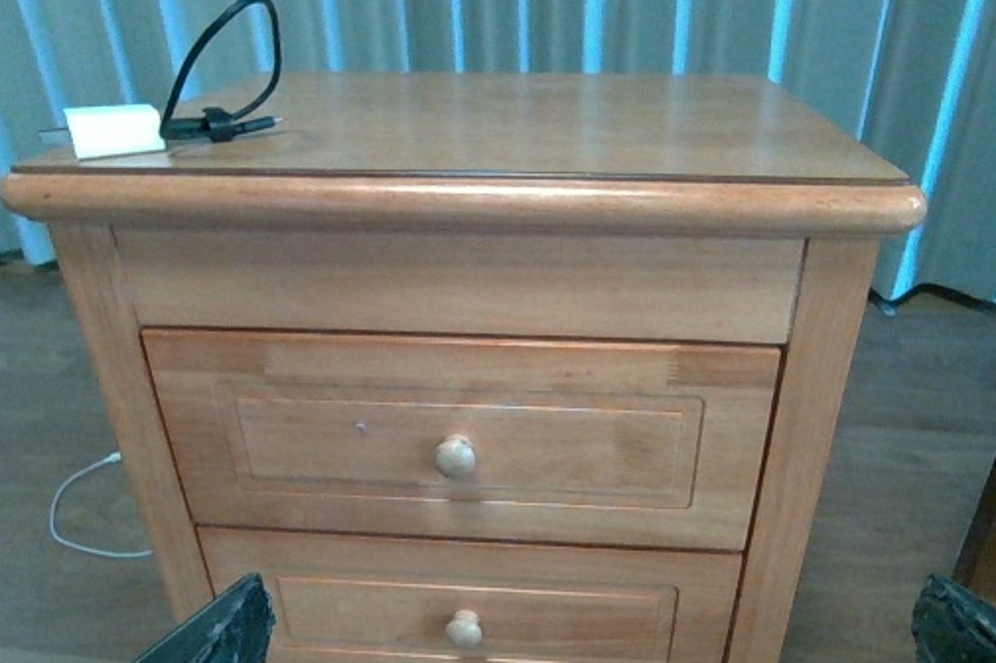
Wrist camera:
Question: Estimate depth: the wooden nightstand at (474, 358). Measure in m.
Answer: The depth of the wooden nightstand at (474, 358) is 0.453 m.

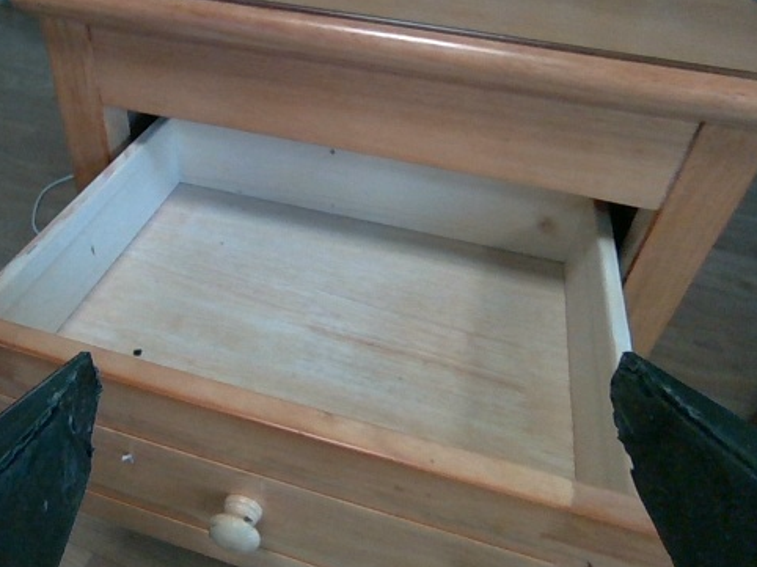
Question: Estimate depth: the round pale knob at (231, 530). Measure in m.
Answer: The depth of the round pale knob at (231, 530) is 0.270 m.

